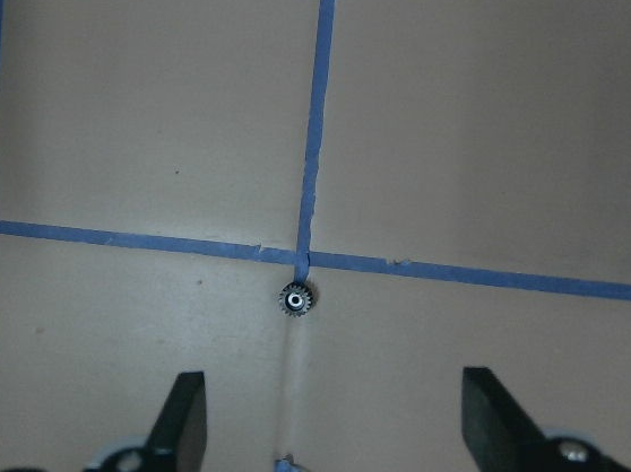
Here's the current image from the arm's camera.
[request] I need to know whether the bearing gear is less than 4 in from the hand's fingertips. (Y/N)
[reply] N.
